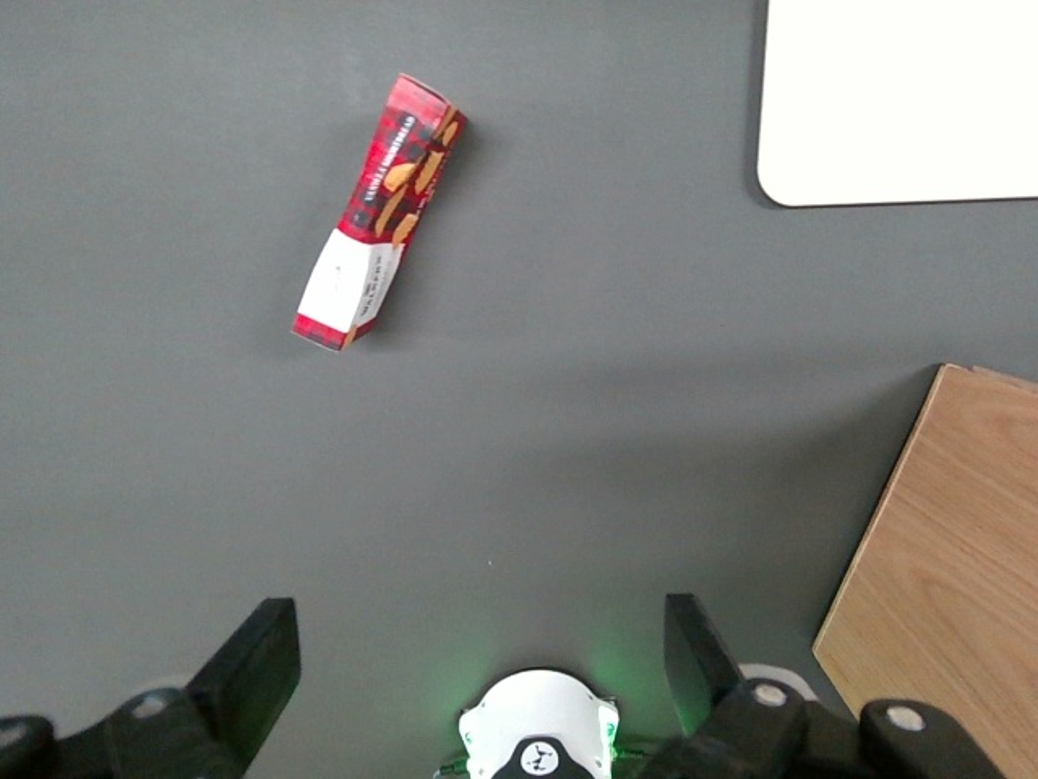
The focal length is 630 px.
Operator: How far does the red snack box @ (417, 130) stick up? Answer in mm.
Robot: Its top is 89 mm up.
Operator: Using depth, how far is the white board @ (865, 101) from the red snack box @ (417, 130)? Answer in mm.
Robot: Around 384 mm.
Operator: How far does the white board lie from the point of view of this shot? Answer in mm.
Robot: Somewhere near 537 mm.
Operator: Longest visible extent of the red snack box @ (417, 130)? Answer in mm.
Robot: It's 216 mm long.
